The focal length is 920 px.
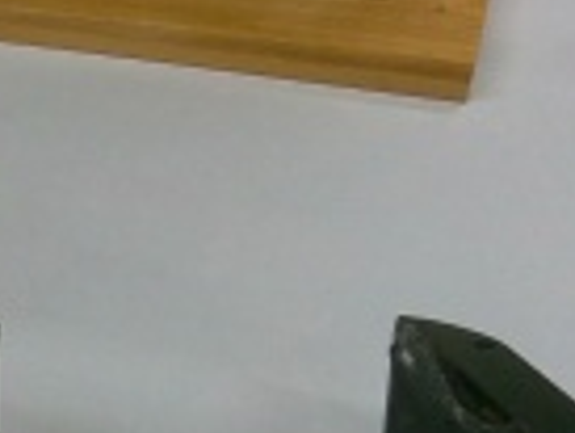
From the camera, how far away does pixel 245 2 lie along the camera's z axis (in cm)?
21.0

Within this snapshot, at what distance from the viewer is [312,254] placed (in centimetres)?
17.0

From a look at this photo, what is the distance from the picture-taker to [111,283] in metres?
0.16

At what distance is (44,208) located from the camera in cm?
17.7

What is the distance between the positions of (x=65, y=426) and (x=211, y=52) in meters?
0.10

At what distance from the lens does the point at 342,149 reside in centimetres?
19.0

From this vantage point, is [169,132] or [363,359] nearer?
[363,359]

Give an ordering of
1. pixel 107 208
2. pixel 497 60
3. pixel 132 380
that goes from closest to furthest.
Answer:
pixel 132 380 → pixel 107 208 → pixel 497 60

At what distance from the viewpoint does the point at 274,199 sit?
180mm

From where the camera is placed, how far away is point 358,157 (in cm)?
18.8

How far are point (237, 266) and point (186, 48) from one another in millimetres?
63

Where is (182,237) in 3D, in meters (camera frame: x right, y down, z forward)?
(-0.020, 0.004, 0.172)

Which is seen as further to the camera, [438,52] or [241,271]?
[438,52]

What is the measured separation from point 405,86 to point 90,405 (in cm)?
9.7

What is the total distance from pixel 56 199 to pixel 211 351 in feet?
0.16

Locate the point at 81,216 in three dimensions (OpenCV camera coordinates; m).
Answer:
(-0.040, 0.000, 0.176)

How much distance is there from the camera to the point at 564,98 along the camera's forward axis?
0.20m

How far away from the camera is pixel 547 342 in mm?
157

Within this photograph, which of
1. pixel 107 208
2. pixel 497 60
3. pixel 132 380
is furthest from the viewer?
pixel 497 60

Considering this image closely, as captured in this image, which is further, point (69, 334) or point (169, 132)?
point (169, 132)

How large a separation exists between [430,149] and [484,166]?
0.43 inches

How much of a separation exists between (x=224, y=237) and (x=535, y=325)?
2.18 inches

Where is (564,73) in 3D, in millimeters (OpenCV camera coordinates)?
(56, -29, 208)
